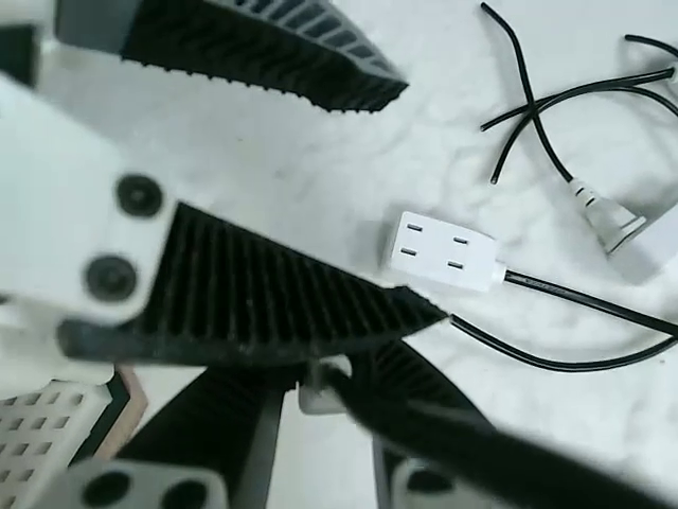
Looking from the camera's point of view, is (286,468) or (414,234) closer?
(286,468)

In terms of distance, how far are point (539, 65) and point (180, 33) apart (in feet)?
0.826

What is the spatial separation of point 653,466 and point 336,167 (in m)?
0.201

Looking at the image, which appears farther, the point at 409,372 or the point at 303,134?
the point at 303,134

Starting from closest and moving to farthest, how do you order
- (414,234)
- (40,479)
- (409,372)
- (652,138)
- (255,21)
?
1. (255,21)
2. (409,372)
3. (40,479)
4. (414,234)
5. (652,138)

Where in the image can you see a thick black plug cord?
(497, 455)

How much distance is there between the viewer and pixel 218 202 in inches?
9.42

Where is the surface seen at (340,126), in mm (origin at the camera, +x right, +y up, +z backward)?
(-5, 69, -256)

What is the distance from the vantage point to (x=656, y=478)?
0.682 feet

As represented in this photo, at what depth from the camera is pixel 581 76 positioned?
0.274 metres

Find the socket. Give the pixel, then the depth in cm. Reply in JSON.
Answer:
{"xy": [445, 252], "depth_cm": 23.5}

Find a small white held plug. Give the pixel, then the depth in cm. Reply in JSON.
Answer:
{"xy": [316, 401], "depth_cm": 12.2}

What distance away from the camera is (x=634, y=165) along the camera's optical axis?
0.843 feet

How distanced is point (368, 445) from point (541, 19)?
259mm

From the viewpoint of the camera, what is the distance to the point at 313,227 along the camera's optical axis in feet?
0.779

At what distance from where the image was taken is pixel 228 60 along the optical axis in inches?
3.31

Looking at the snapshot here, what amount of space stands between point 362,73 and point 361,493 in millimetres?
174

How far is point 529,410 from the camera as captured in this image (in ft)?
0.704

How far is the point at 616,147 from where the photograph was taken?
0.853 feet

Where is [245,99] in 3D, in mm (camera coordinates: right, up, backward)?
(-56, 84, -258)
